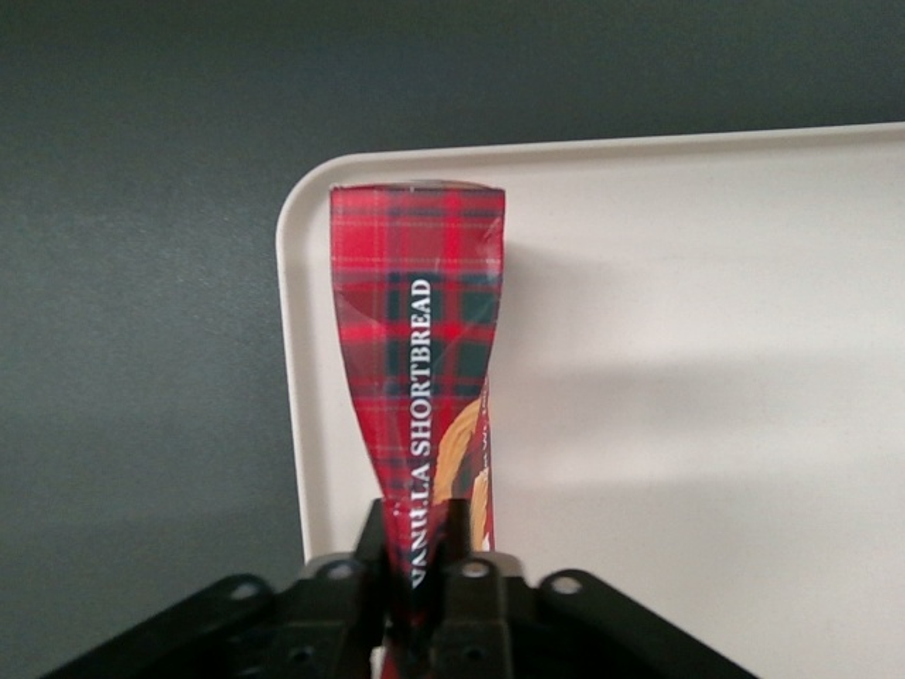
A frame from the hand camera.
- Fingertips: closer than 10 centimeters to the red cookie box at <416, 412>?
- yes
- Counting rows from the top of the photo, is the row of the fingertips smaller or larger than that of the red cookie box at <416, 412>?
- larger
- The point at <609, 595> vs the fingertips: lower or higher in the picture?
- lower
